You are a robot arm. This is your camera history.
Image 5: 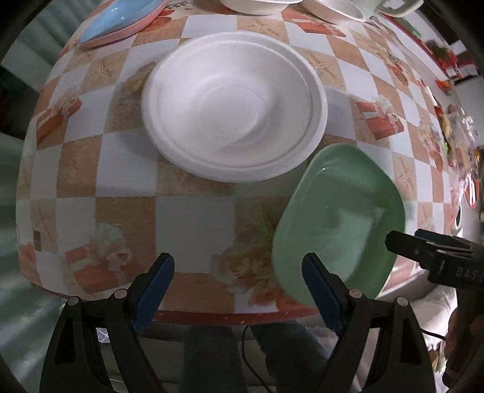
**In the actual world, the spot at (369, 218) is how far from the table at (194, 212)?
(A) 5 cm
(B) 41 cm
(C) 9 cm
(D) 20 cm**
D

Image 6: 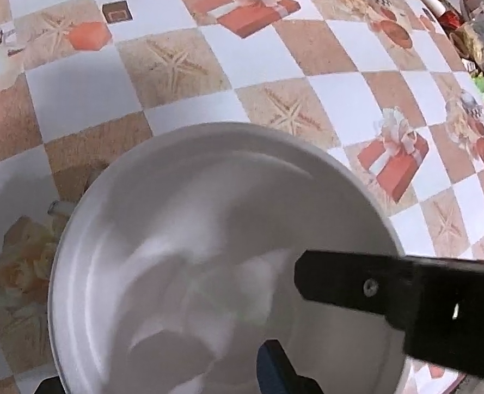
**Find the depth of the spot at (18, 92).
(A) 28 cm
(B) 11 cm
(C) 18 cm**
C

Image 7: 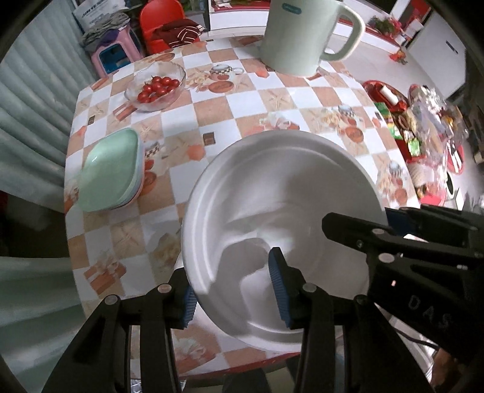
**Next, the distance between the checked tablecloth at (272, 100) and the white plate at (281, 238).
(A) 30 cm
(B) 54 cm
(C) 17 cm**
A

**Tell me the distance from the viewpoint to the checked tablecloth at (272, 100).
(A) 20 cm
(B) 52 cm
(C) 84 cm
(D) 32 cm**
D

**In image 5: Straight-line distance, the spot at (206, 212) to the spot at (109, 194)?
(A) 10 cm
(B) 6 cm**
A

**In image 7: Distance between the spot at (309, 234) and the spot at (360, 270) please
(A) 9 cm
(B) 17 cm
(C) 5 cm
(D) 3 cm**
C

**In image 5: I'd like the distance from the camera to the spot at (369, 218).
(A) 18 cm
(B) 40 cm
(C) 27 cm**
A

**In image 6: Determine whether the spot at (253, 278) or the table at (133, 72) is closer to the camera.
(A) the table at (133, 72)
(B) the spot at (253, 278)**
B

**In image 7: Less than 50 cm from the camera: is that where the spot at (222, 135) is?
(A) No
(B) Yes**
B

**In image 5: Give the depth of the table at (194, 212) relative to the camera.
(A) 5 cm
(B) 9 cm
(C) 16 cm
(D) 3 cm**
C

